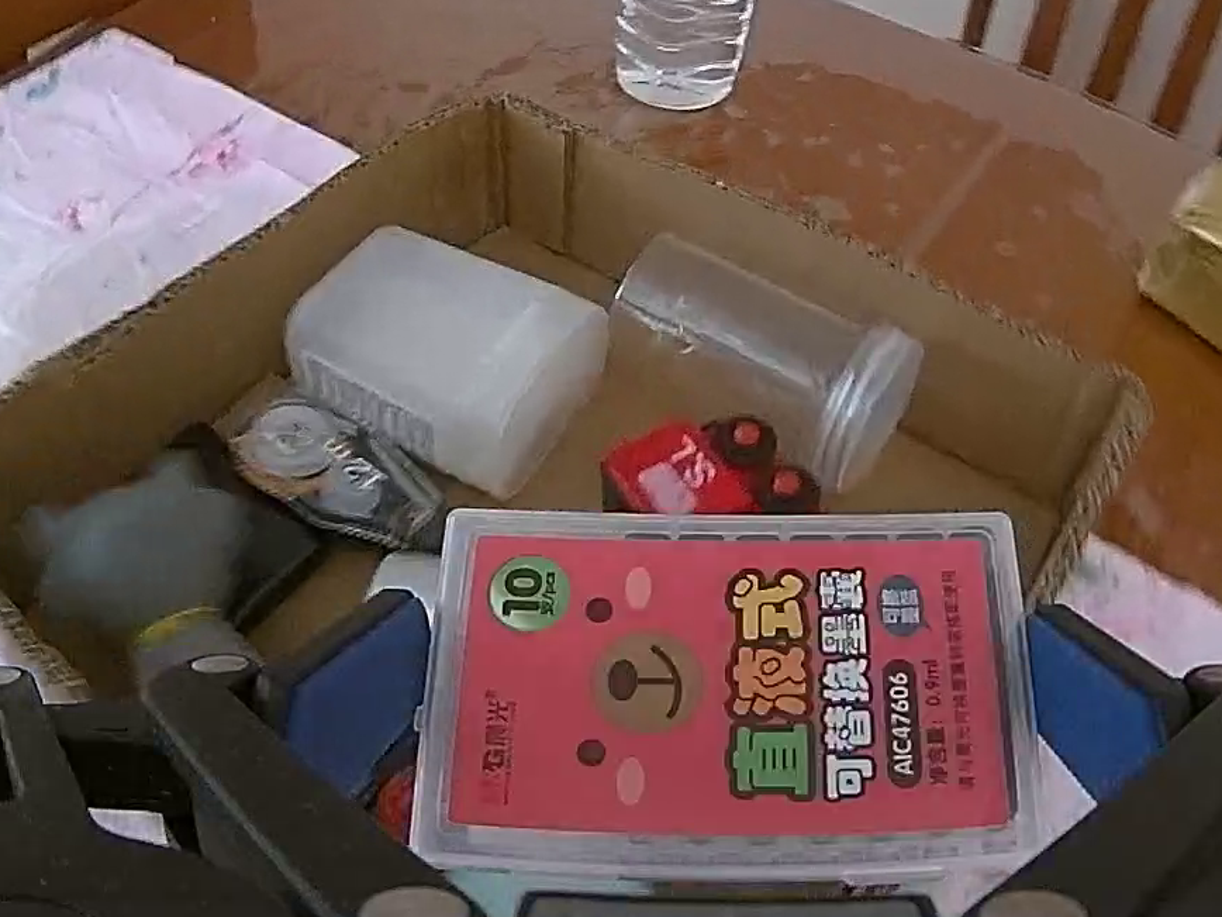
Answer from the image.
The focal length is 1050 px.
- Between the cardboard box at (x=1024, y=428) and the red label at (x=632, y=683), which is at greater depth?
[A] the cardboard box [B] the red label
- A
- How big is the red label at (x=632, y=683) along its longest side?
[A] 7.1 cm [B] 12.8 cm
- A
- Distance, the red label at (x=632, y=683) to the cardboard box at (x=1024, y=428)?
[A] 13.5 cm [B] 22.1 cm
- B
